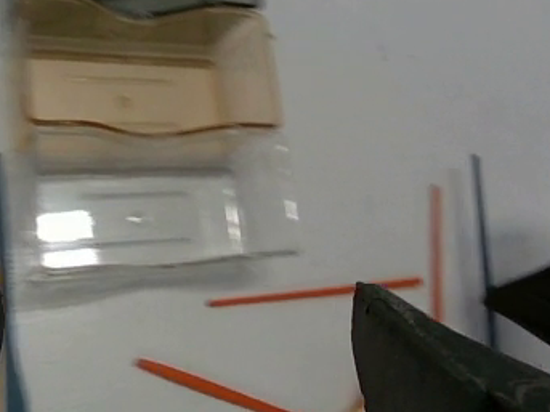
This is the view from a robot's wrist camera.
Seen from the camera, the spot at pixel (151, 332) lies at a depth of 396 millimetres.
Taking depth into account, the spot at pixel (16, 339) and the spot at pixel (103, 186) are 110 millimetres apart.
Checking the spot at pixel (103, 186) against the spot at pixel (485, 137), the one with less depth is the spot at pixel (103, 186).
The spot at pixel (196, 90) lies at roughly 454 millimetres from the camera.
